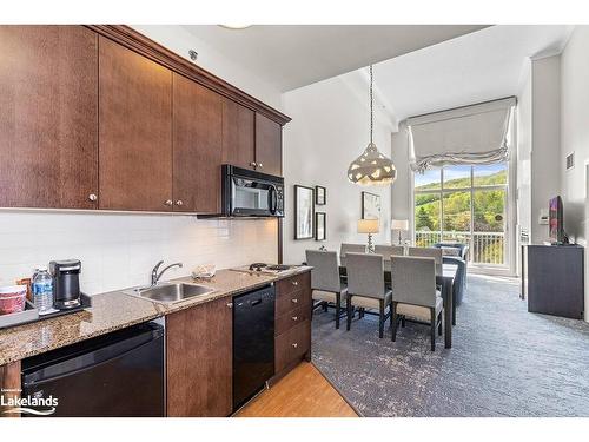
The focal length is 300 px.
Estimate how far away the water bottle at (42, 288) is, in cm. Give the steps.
Edges: (41, 267), (42, 314)
Real size ≈ 22.3 cm
Size in the image = √((42 - 41)² + (314 - 267)²) = 47 px
Distance from the camera = focal length × real size / size in the image = 300 × 22.3 / 47 = 142.3 cm
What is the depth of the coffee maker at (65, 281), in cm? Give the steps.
Edges: (65, 259), (70, 309)
Real size ≈ 24.2 cm
Size in the image = √((70 - 65)² + (309 - 259)²) = 50 px
Distance from the camera = focal length × real size / size in the image = 300 × 24.2 / 50 = 145.2 cm
